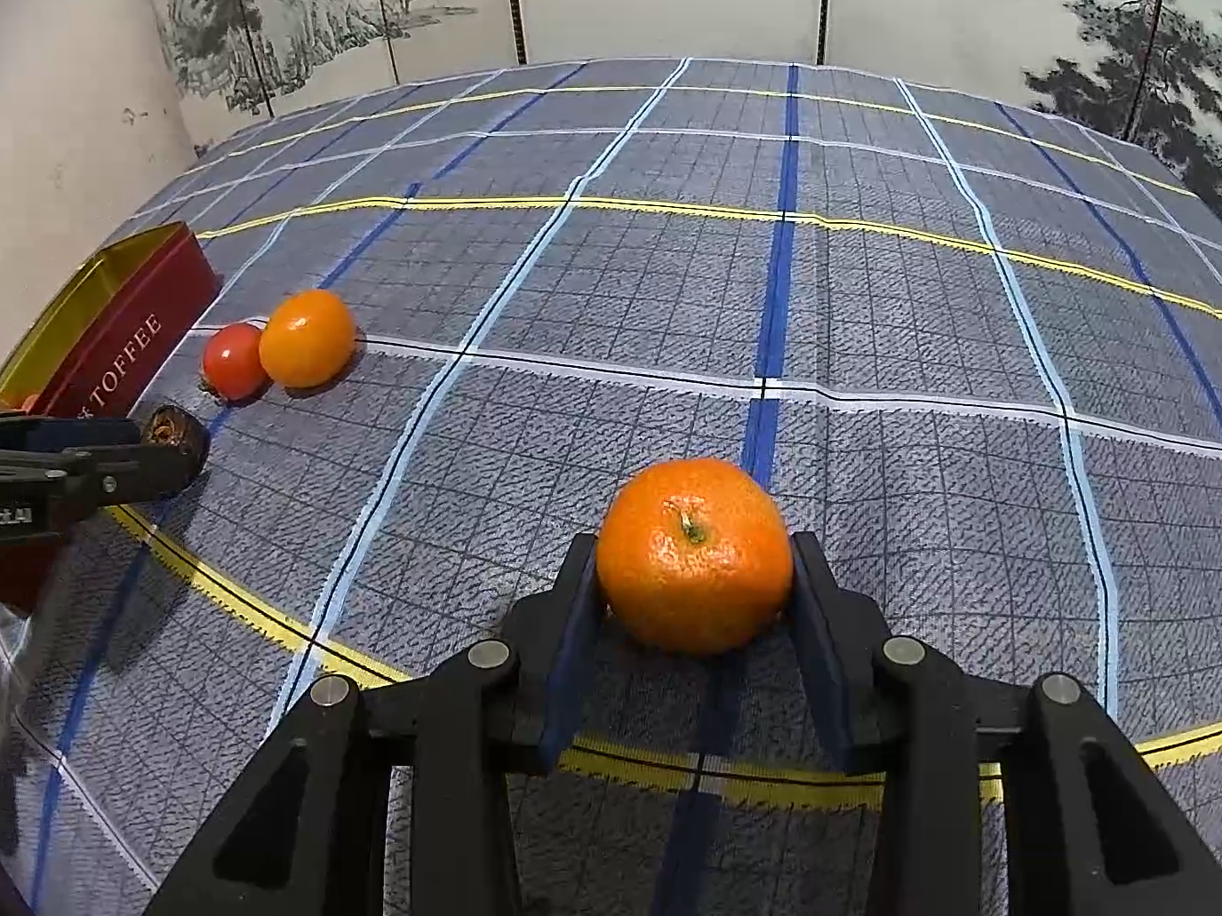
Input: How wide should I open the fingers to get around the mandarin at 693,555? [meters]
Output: About 0.037 meters.
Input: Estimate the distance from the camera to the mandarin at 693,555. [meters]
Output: About 0.095 meters.
